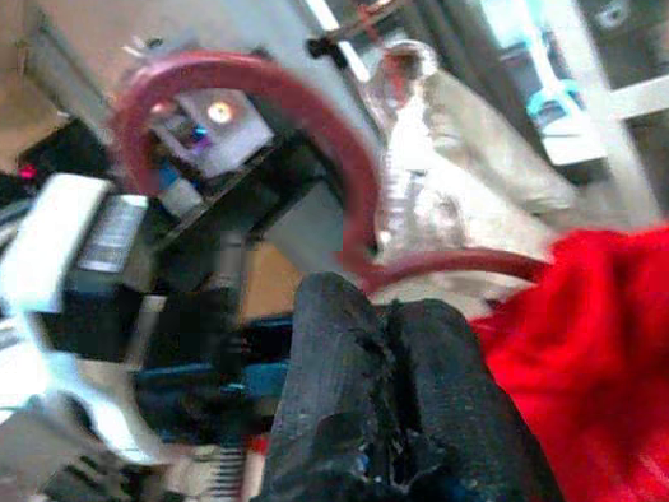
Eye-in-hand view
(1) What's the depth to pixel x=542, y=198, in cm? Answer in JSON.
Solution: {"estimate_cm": 69.4}
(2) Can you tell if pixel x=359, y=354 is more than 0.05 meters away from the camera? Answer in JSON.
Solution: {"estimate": true}
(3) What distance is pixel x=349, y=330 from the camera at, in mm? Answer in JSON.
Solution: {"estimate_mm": 73}
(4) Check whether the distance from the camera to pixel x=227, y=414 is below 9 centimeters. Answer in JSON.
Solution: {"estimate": false}
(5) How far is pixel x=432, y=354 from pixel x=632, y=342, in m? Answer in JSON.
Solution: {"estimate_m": 0.068}
